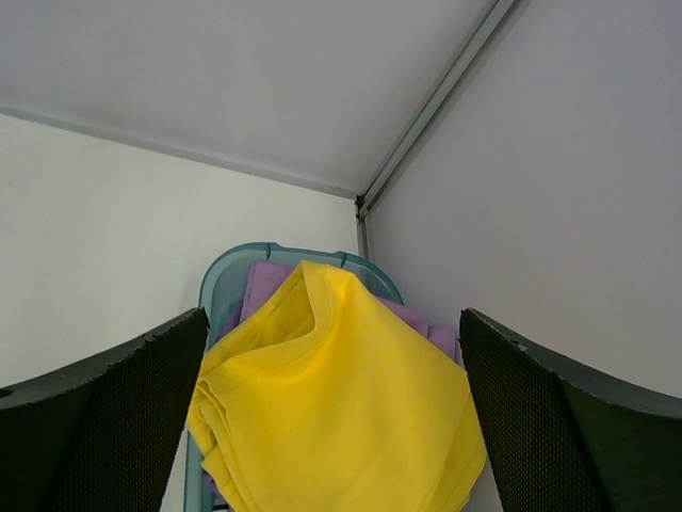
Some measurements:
distance camera point 94,84 Answer: The photo places point 94,84 at a depth of 0.554 m.
Tell me how far into the scene point 225,42 sits, measured from the camera. Answer: The camera is separated from point 225,42 by 0.519 m.
Between point 94,84 and point 225,42, what's the distance? Answer: The distance of point 94,84 from point 225,42 is about 0.193 m.
Estimate how far from the lens point 483,332 is. Answer: The camera is separated from point 483,332 by 0.127 m.
Checking: how far is point 307,464 from my camera right now? Answer: As far as I can tell, point 307,464 is 0.380 m from the camera.
Give the 3D distance separating point 347,280 and point 663,171. Answer: The distance separating point 347,280 and point 663,171 is roughly 0.283 m.
